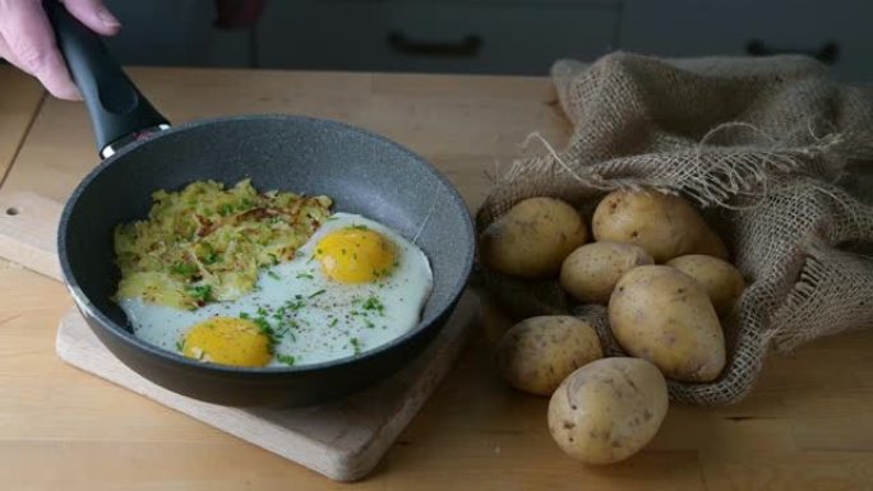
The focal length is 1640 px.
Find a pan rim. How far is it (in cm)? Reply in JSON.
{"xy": [261, 370], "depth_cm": 91.8}
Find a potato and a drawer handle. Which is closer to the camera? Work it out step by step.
Potato: pixel (654, 225), depth ≈ 108.4 cm
Drawer handle: pixel (435, 47), depth ≈ 171.9 cm
Compare the depths: 108.4 < 171.9
Closer to the camera: potato
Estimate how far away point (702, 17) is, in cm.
171.4
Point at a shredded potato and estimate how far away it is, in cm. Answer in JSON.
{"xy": [212, 241], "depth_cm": 108.2}
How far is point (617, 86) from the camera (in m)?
1.198
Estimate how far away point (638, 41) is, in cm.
172.7
